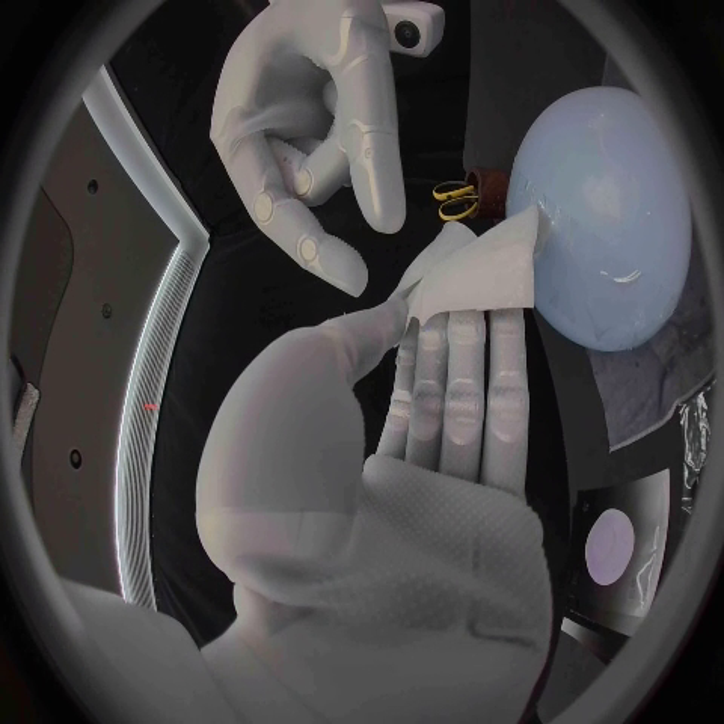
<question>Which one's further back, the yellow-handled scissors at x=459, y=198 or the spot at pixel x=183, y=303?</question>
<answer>I'd go with the spot at pixel x=183, y=303.</answer>
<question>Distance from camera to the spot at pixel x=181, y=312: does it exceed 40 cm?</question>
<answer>yes</answer>
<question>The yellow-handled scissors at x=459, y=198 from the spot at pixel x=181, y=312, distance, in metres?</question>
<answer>Estimated: 1.388 m.</answer>
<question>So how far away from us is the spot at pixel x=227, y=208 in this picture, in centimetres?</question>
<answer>Roughly 97.8 cm from the viewpoint.</answer>
